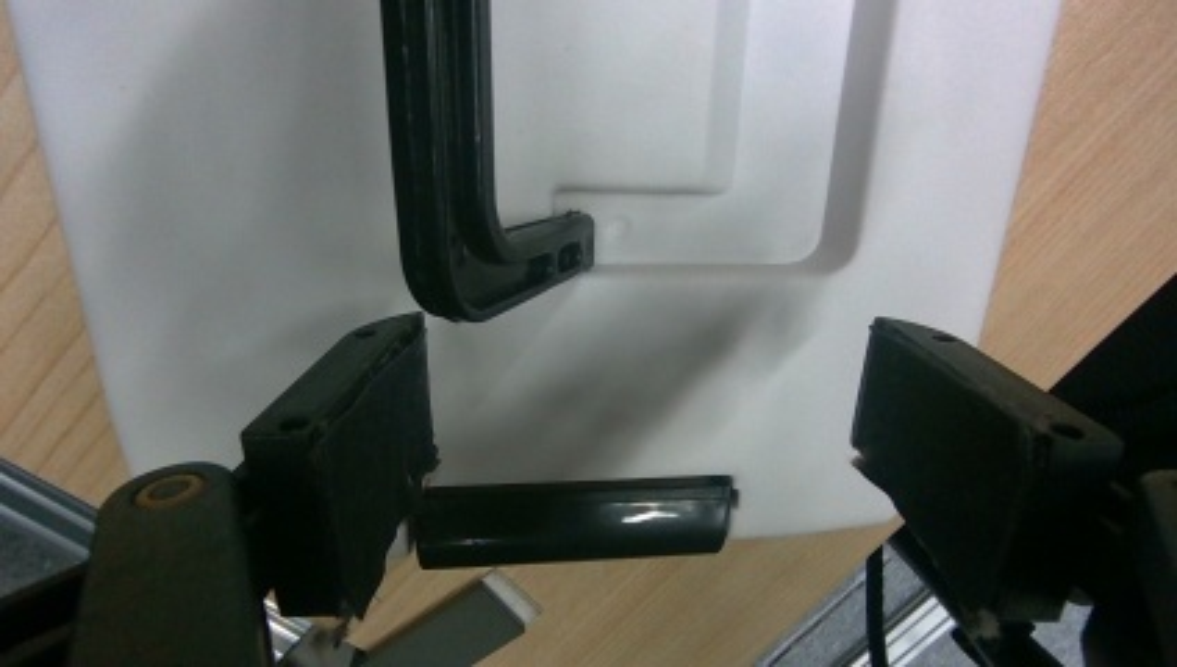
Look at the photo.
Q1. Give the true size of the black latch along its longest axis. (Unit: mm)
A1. Around 68 mm

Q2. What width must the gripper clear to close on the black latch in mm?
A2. Around 17 mm

